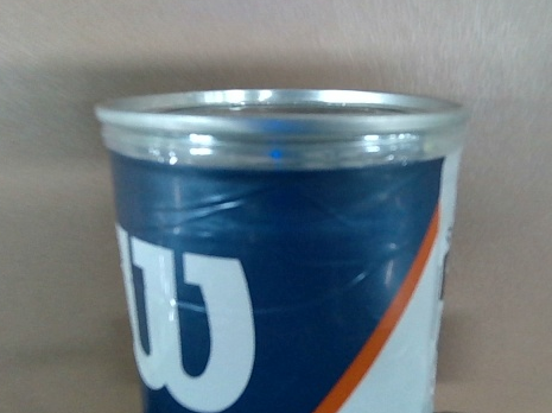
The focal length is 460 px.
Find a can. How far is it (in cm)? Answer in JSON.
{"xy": [285, 215], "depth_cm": 8.4}
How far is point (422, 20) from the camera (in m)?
0.135
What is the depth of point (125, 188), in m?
0.094
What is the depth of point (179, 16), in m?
0.136
